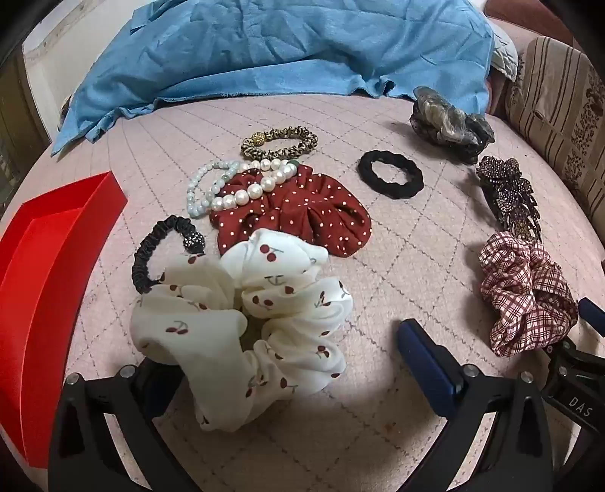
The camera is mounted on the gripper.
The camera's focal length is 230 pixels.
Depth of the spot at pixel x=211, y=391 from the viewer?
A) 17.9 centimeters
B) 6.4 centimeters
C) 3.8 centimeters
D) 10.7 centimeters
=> B
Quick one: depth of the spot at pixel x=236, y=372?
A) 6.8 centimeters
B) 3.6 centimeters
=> A
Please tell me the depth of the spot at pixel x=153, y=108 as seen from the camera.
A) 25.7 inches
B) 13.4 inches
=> B
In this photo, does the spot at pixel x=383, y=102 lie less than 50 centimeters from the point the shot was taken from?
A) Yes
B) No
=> A
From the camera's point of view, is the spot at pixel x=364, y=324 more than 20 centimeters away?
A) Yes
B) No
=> B
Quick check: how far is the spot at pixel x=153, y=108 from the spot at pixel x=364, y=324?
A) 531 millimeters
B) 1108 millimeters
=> A
